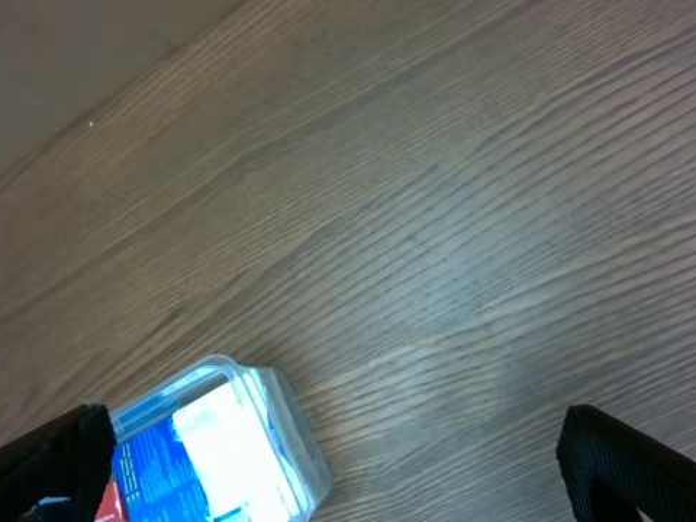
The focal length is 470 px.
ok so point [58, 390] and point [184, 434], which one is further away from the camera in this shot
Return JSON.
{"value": "point [58, 390]"}

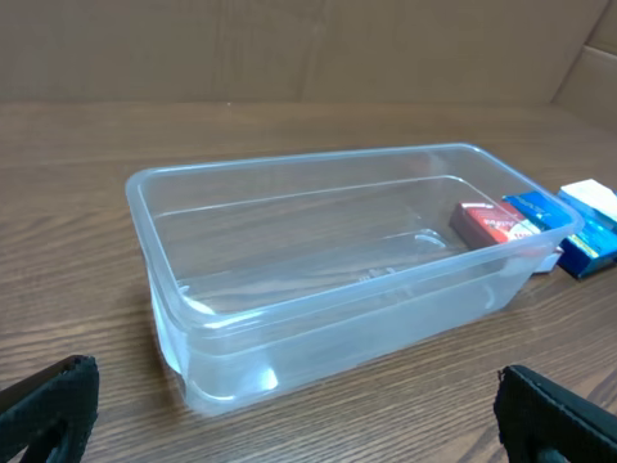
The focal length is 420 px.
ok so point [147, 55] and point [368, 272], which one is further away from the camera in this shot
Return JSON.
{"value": "point [147, 55]"}

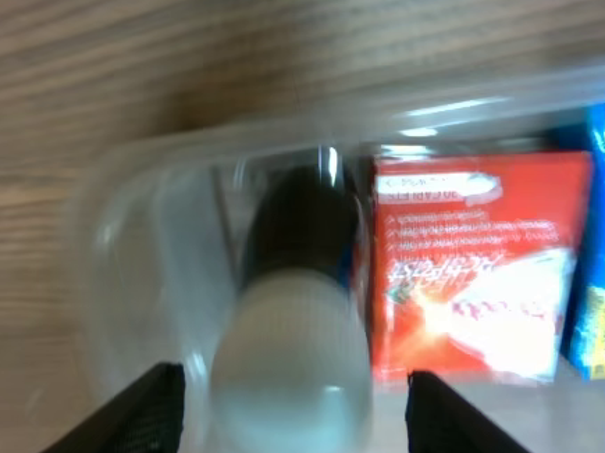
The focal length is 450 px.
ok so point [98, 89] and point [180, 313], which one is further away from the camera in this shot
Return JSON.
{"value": "point [180, 313]"}

